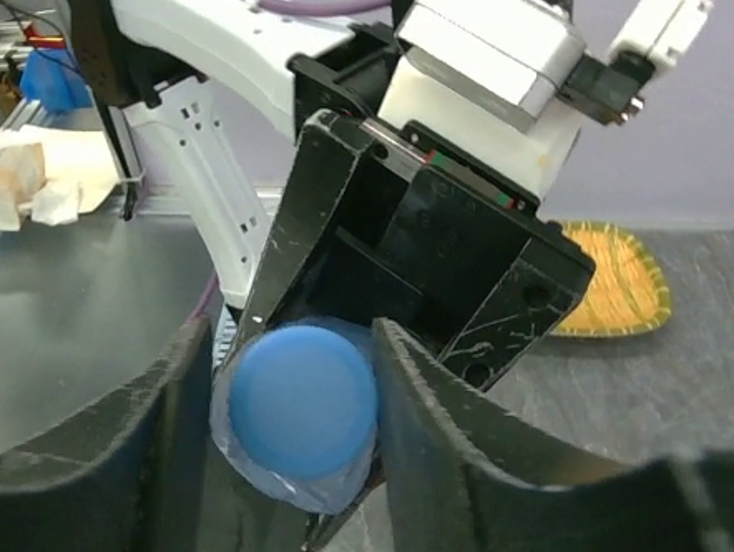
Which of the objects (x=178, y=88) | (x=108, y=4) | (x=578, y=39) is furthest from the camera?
(x=178, y=88)

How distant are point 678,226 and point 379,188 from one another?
0.728 metres

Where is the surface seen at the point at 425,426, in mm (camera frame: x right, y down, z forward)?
(8, 20, 90)

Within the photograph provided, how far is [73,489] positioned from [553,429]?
2.077 ft

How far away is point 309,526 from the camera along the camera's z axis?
1.823ft

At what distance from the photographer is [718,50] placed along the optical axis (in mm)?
733

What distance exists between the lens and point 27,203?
2.652 ft

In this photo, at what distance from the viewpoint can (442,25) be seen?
16.0cm

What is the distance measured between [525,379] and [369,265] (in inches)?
19.52

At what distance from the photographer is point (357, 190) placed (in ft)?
0.695

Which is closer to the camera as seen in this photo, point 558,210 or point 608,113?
point 608,113

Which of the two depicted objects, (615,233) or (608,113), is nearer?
(608,113)

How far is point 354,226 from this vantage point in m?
0.224

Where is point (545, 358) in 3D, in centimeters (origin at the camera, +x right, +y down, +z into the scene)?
(18.4, 8.5, 70.1)

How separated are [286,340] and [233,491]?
508 millimetres

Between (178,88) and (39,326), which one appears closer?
(178,88)

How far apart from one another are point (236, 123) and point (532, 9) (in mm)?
716

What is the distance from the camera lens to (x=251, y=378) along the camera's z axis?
134 mm

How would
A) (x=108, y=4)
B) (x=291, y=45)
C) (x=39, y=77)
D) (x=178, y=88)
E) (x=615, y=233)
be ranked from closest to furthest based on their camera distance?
1. (x=291, y=45)
2. (x=108, y=4)
3. (x=178, y=88)
4. (x=615, y=233)
5. (x=39, y=77)

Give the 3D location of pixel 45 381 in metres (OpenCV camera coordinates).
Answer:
(-0.348, 0.115, 0.677)

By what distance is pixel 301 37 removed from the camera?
0.340 meters

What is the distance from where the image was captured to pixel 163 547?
0.084 meters

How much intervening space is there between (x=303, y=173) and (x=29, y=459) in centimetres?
14.5
